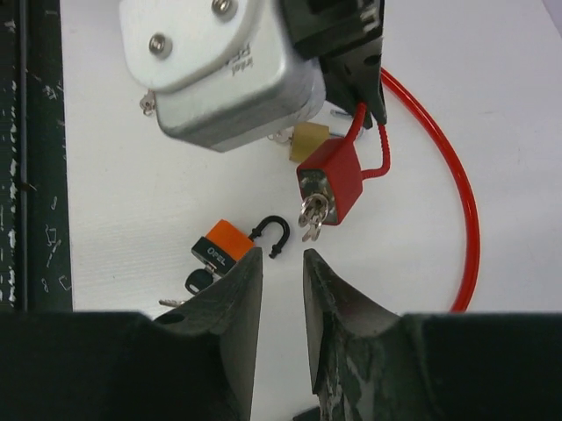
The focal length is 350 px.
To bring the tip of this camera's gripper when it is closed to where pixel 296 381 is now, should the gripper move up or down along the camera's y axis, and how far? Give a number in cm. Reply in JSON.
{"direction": "down", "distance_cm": 13.2}

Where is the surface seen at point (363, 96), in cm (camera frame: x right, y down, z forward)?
(4.4, -6.5, 18.9)

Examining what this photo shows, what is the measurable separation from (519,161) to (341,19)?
0.468 m

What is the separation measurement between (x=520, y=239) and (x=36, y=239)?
0.518m

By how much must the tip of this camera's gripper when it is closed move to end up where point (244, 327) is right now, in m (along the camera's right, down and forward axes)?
(-0.009, 0.010, -0.062)

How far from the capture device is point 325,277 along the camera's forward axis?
106mm

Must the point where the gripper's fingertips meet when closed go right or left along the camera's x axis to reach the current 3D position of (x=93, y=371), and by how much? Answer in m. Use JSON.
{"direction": "left", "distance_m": 0.017}

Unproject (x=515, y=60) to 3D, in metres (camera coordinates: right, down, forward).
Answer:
(0.338, -0.224, 0.495)

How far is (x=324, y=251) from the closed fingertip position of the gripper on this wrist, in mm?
208

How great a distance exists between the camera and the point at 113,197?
1.083 feet

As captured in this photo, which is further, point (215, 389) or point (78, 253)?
point (78, 253)

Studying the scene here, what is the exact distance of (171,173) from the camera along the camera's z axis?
0.348m

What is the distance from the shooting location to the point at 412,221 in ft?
1.253

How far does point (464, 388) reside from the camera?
0.030 metres

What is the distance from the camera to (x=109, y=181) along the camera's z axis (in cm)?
33.4

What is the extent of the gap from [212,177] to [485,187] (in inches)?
12.79

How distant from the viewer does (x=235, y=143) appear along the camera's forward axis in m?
0.102

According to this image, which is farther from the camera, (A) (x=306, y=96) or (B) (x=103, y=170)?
(B) (x=103, y=170)

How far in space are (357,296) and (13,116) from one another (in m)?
0.396

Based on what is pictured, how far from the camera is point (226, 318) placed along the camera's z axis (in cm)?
7.5

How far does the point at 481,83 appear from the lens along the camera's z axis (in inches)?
18.47

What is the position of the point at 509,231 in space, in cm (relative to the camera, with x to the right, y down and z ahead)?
(26.6, 2.1, 40.2)

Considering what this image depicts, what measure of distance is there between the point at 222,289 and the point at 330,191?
0.078m

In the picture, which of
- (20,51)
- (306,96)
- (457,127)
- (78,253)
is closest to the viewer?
(306,96)

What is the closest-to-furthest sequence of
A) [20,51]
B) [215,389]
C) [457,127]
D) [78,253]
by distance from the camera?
[215,389] → [78,253] → [20,51] → [457,127]

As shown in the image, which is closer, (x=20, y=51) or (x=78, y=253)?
(x=78, y=253)

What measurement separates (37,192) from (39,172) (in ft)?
0.069
